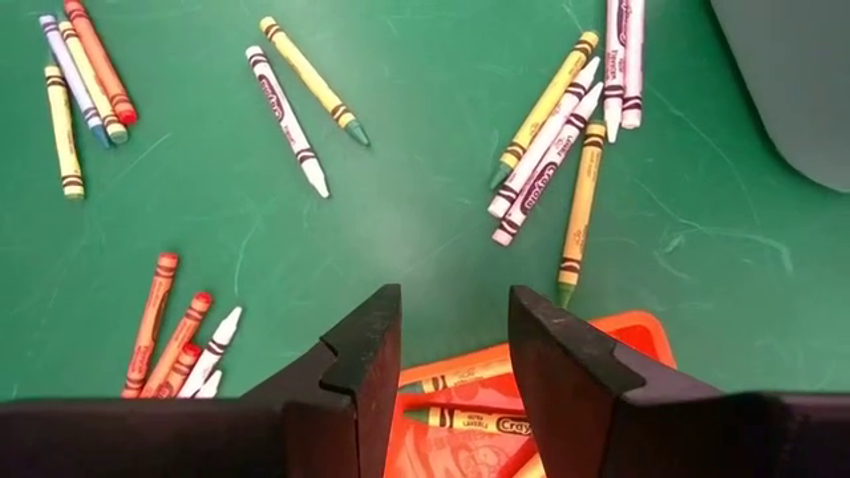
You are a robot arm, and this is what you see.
The orange tray located at (643, 332): lateral and vertical shift needed to align the TCP in millimetres?
Answer: right: 66 mm / down: 28 mm
The orange tray located at (643, 332) is how far from the camera in millimetres?
Answer: approximately 149 mm
